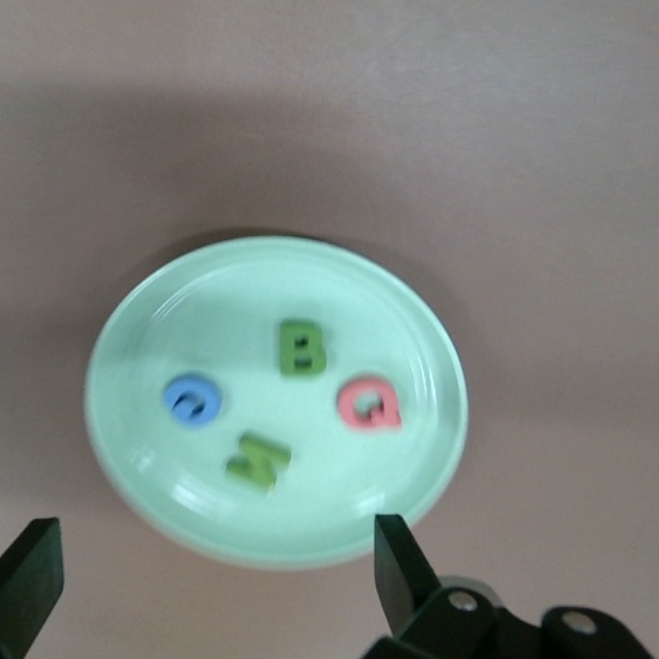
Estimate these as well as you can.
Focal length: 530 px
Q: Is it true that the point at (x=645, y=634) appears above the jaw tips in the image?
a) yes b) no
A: b)
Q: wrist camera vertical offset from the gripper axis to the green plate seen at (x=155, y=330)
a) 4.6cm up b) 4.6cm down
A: a)
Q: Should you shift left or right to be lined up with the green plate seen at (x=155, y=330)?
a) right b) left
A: b)
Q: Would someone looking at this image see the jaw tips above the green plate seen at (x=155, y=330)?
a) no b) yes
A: a)
